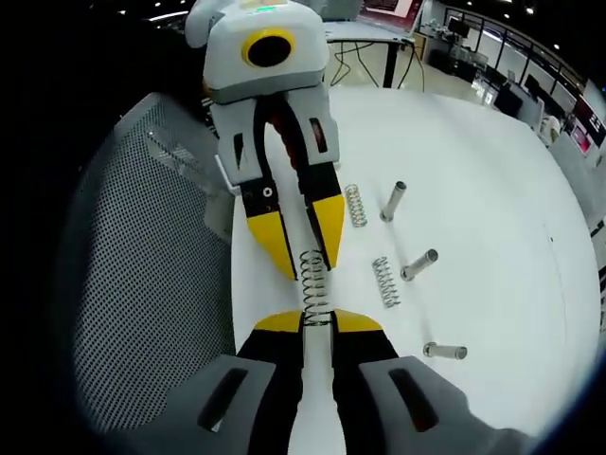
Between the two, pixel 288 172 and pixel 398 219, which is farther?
pixel 288 172

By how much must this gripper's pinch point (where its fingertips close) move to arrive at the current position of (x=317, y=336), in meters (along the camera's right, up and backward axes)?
(0.003, -0.043, -0.043)

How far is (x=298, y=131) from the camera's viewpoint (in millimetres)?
126

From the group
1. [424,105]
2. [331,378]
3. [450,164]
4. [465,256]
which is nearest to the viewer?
[331,378]

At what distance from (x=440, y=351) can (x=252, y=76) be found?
0.25m

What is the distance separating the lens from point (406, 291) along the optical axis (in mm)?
182

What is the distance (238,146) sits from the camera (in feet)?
0.39

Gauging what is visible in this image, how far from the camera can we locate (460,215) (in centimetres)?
22.0

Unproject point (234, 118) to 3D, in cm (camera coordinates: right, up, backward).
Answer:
(-5.0, 7.1, -11.2)

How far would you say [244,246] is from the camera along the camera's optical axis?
221 millimetres

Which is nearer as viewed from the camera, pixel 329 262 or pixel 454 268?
pixel 329 262

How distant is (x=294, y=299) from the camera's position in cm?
18.9

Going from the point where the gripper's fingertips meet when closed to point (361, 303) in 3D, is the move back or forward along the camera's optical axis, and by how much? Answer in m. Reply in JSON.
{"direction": "forward", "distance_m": 0.056}

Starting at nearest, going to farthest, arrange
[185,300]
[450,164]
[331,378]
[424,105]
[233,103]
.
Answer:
1. [233,103]
2. [331,378]
3. [185,300]
4. [450,164]
5. [424,105]

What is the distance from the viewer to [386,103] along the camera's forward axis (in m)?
0.36

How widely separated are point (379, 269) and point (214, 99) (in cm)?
20.8

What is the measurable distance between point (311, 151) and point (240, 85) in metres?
0.06

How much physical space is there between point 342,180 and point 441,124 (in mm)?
301

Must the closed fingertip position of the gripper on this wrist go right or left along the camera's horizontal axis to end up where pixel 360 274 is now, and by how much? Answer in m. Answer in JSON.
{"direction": "right", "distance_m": 0.047}

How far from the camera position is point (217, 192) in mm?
255

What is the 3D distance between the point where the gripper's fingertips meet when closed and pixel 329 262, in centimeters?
3.9

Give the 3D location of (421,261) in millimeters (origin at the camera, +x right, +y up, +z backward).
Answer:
(96, -30, -152)

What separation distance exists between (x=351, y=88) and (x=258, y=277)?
46.8 centimetres

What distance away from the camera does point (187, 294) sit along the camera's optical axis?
0.565ft

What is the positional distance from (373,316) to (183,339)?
19.2cm

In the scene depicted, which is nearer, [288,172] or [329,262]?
[329,262]

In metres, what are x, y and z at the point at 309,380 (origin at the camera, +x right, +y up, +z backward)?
(-0.001, -0.145, -0.147)
